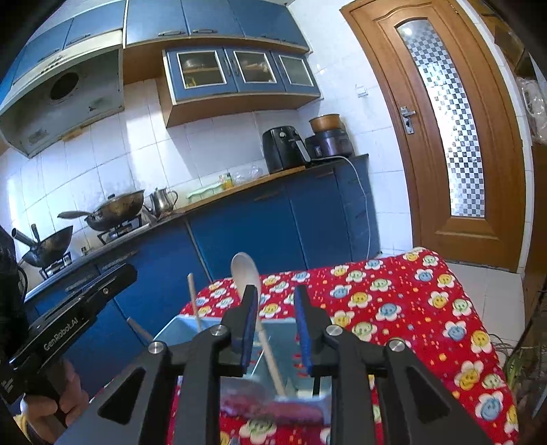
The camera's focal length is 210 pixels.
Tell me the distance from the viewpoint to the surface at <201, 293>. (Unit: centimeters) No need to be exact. 51 cm
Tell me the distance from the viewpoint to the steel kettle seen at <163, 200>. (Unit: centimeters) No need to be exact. 99 cm
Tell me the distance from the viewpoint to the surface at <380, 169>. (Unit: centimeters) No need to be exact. 127 cm
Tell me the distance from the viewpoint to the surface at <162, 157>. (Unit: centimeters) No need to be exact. 105 cm
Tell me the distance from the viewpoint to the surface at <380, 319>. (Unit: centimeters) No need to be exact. 26 cm
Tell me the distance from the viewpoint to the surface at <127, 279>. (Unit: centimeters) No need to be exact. 15 cm
